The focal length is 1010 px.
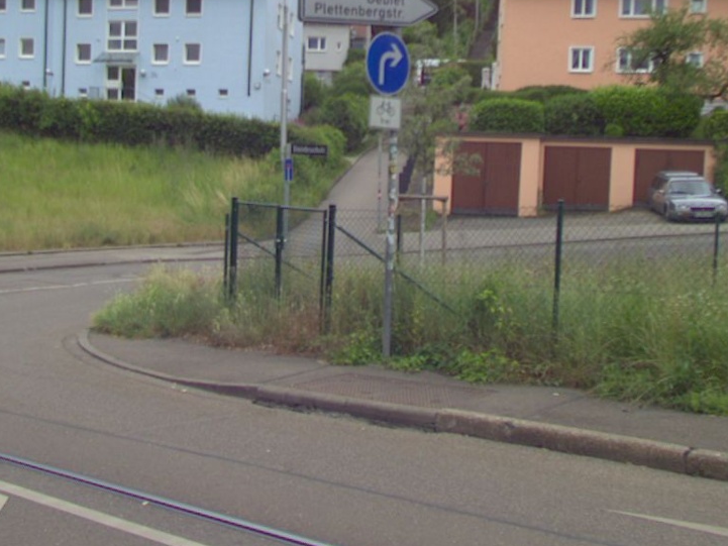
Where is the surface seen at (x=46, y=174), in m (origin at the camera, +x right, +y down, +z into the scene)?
(-12.31, -3.71, 37.79)

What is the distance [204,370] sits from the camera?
33.1 ft

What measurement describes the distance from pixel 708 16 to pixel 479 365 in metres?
40.7

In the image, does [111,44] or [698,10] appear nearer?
[698,10]

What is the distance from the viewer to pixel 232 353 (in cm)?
1099

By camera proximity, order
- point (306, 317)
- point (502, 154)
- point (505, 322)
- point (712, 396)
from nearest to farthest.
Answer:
point (712, 396), point (505, 322), point (306, 317), point (502, 154)

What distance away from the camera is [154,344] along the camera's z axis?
470 inches

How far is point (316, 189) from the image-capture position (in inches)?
1609

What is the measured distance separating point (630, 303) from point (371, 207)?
29.3 m

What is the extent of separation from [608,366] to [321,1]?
165 inches

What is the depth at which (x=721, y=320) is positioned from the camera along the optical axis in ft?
28.7

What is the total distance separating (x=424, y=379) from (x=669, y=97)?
124ft

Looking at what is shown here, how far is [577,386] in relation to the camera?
880 centimetres

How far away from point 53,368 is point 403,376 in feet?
12.1

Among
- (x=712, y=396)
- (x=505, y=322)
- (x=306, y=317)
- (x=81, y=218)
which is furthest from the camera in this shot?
(x=81, y=218)

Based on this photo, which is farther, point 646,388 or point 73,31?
point 73,31

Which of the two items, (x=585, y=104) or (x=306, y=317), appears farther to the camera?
(x=585, y=104)

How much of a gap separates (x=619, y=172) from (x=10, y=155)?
24.6m

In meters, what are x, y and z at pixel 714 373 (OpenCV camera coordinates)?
(2.74, 0.77, 8.47)

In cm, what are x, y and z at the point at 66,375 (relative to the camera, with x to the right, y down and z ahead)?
(-300, 101, 991)

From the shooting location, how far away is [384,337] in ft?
33.9

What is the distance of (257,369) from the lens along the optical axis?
32.1 ft

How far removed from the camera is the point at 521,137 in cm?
3593
